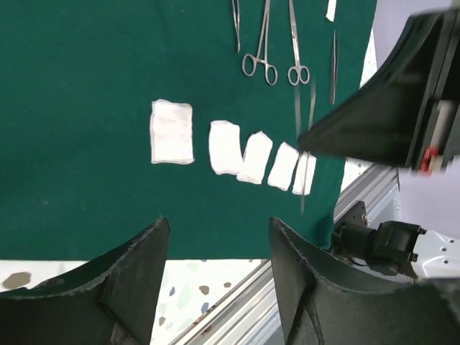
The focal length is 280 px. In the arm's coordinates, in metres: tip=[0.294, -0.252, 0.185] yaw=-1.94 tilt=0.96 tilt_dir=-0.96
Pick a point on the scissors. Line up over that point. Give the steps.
Scissors: at (256, 59)
Spot straight below the gripper: (117, 185)
Offset right in the image ≈ 0.187 m
Offset up in the image ≈ 0.160 m
Image right, in the arm's axes = (cos(yaw), sin(yaw)) = (cos(-1.94), sin(-1.94)) = (-0.361, -0.933)
Image up, in the arm's axes = (-sin(yaw), cos(yaw)) = (0.933, -0.361)
Move = offset right × image right + offset up × image up = 0.187 × (-0.361, -0.933) + 0.160 × (0.933, -0.361) = (0.082, -0.232) m
New position = tip + move = (0.294, -0.252) + (0.082, -0.232) = (0.376, -0.484) m
Length of the move = √(0.082² + (-0.232)²) = 0.246 m
Lined up before moving (within 0.02 m)? 0.246 ≥ 0.02, so no
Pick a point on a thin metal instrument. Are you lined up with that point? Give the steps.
Thin metal instrument: at (237, 25)
Spot straight below the gripper: (117, 185)
Offset right in the image ≈ 0.152 m
Offset up in the image ≈ 0.195 m
Image right, in the arm's axes = (cos(yaw), sin(yaw)) = (cos(-1.94), sin(-1.94)) = (-0.361, -0.933)
Image up, in the arm's axes = (-sin(yaw), cos(yaw)) = (0.933, -0.361)
Move = offset right × image right + offset up × image up = 0.152 × (-0.361, -0.933) + 0.195 × (0.933, -0.361) = (0.127, -0.212) m
New position = tip + move = (0.294, -0.252) + (0.127, -0.212) = (0.421, -0.464) m
Length of the move = √(0.127² + (-0.212)²) = 0.247 m
Lined up (within 0.02 m)? 0.247 ≥ 0.02, so no
